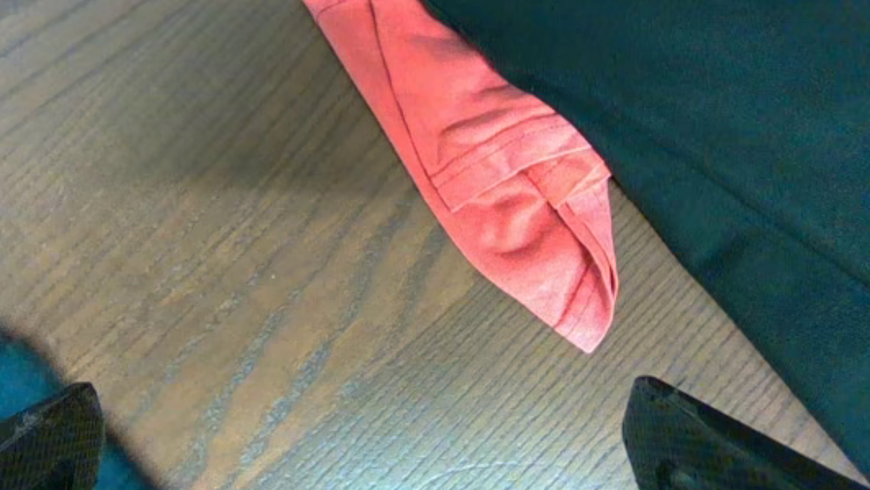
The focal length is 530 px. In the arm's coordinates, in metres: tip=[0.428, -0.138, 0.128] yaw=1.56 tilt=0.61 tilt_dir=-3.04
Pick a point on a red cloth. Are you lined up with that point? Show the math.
Red cloth: at (507, 169)
Spot straight below the gripper: (383, 367)
Error right in the image ≈ 0.050 m
Error up in the image ≈ 0.080 m
Image right, in the arm's axes = (cos(yaw), sin(yaw)) = (cos(1.56), sin(1.56)) = (0.011, 1.000)
Image up, in the arm's axes = (-sin(yaw), cos(yaw)) = (-1.000, 0.011)
Move = error right * image right + error up * image up = 0.050 * (0.011, 1.000) + 0.080 * (-1.000, 0.011) = (-0.079, 0.051) m
Target = tip + move = (0.428, -0.138) + (-0.079, 0.051) = (0.349, -0.087) m
Length of the move = sqrt((-0.079)^2 + 0.051^2) = 0.094 m
Lined up (within 0.02 m)? 0.094 >= 0.02, so no
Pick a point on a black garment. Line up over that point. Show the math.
Black garment: at (700, 43)
Spot straight below the gripper: (383, 367)
Error right in the image ≈ 0.137 m
Error up in the image ≈ 0.137 m
Image right, in the arm's axes = (cos(yaw), sin(yaw)) = (cos(1.56), sin(1.56)) = (0.011, 1.000)
Image up, in the arm's axes = (-sin(yaw), cos(yaw)) = (-1.000, 0.011)
Move = error right * image right + error up * image up = 0.137 * (0.011, 1.000) + 0.137 * (-1.000, 0.011) = (-0.135, 0.139) m
Target = tip + move = (0.428, -0.138) + (-0.135, 0.139) = (0.293, 0.001) m
Length of the move = sqrt((-0.135)^2 + 0.139^2) = 0.194 m
Already lined up (within 0.02 m)? 0.194 >= 0.02, so no
